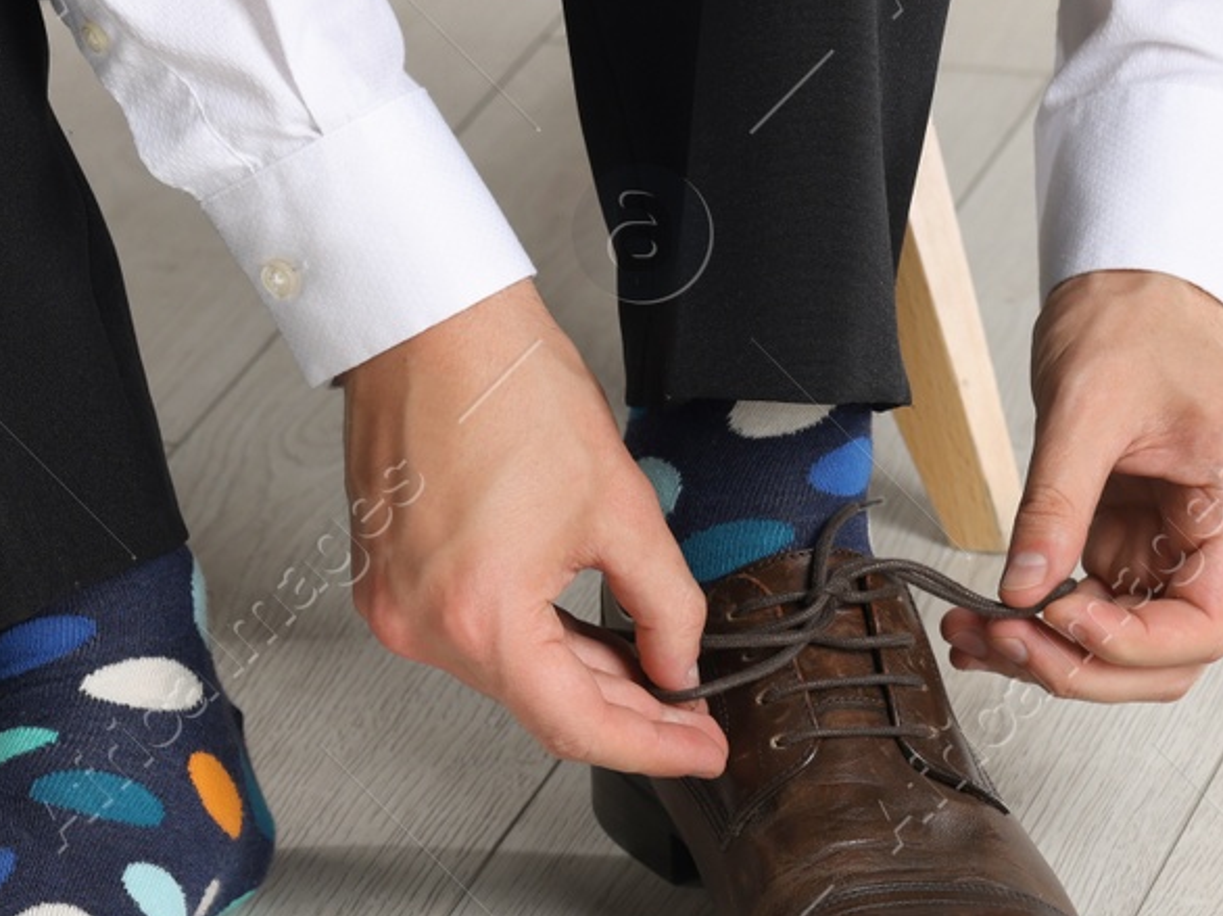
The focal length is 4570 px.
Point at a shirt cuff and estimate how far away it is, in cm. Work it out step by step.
Location: (368, 234)
Edge pixels: (241, 263), (501, 207)
Size in pixels = sqrt((501 - 241)^2 + (263 - 207)^2) = 266 px
True size ≈ 7.1 cm
Depth = focal length * true size / size in pixels = 4570 * 7.1 / 266 = 122.0 cm
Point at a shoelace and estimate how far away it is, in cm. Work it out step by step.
Location: (810, 624)
Edge pixels: (577, 631), (1077, 579)
Size in pixels = sqrt((1077 - 577)^2 + (631 - 579)^2) = 503 px
True size ≈ 14.2 cm
Depth = focal length * true size / size in pixels = 4570 * 14.2 / 503 = 129.0 cm
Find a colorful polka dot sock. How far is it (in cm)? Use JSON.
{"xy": [53, 906], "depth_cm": 128.7}
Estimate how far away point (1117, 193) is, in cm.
127.7
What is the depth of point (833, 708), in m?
1.293
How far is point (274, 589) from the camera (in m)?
1.517
